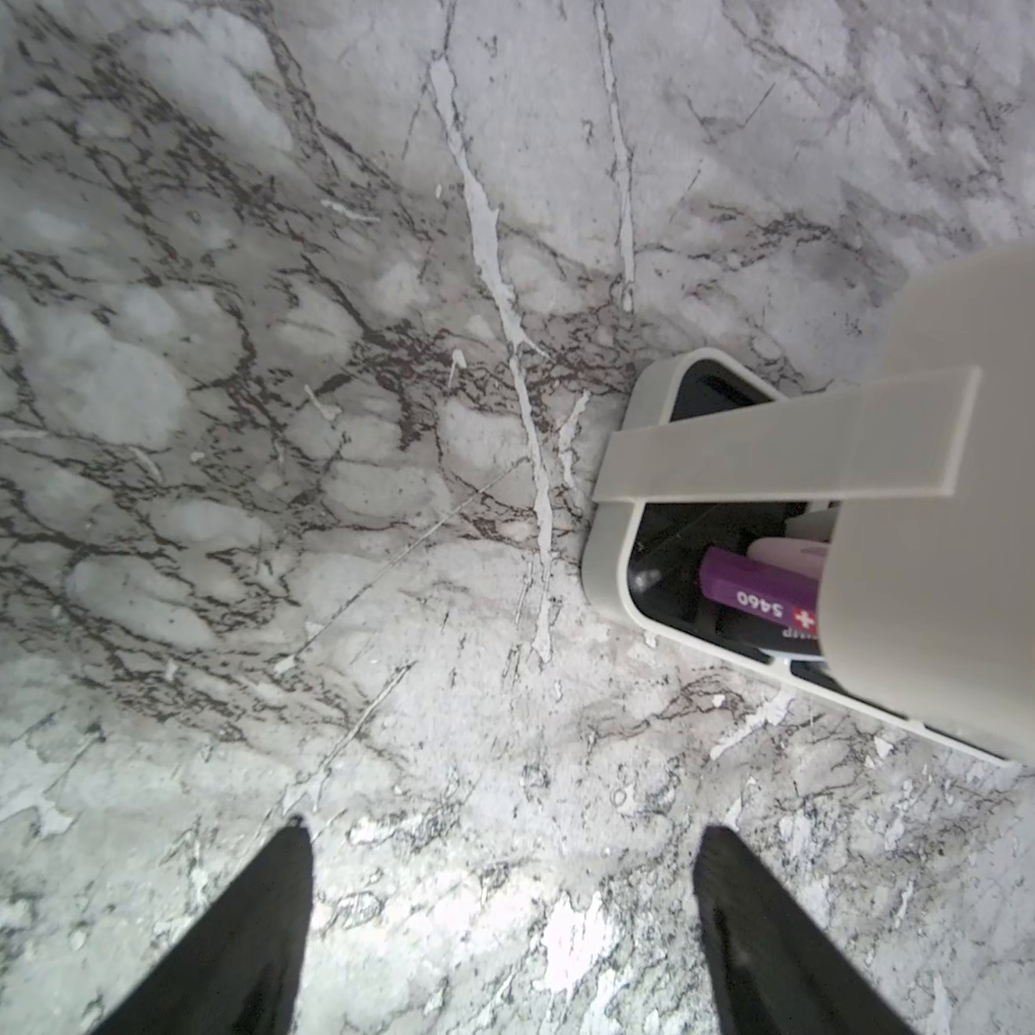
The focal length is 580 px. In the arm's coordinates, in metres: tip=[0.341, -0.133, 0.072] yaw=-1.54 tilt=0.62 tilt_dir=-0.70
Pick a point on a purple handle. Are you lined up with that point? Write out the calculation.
Purple handle: pixel (755, 587)
Where the gripper would land if it went straight down: (392, 730)
Offset right in the image ≈ 0.086 m
Offset up in the image ≈ 0.034 m
Image right, in the arm's axes = (cos(yaw), sin(yaw)) = (cos(-1.54), sin(-1.54)) = (0.031, -1.000)
Image up, in the arm's axes = (-sin(yaw), cos(yaw)) = (1.000, 0.031)
Move = offset right × image right + offset up × image up = 0.086 × (0.031, -1.000) + 0.034 × (1.000, 0.031) = (0.037, -0.085) m
Goal = tip + move = (0.341, -0.133) + (0.037, -0.085) = (0.378, -0.218) m
Distance to move = √(0.037² + (-0.085)²) = 0.093 m
Lined up (within 0.02 m)? 0.093 ≥ 0.02, so no
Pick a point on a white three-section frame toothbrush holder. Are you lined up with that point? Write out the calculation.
White three-section frame toothbrush holder: pixel (1007, 587)
Where the gripper would land if it went straight down: (392, 730)
Offset right in the image ≈ 0.050 m
Offset up in the image ≈ 0.043 m
Image right, in the arm's axes = (cos(yaw), sin(yaw)) = (cos(-1.54), sin(-1.54)) = (0.031, -1.000)
Image up, in the arm's axes = (-sin(yaw), cos(yaw)) = (1.000, 0.031)
Move = offset right × image right + offset up × image up = 0.050 × (0.031, -1.000) + 0.043 × (1.000, 0.031) = (0.045, -0.049) m
Goal = tip + move = (0.341, -0.133) + (0.045, -0.049) = (0.386, -0.182) m
Distance to move = √(0.045² + (-0.049)²) = 0.067 m
Lined up (within 0.02 m)? 0.067 ≥ 0.02, so no
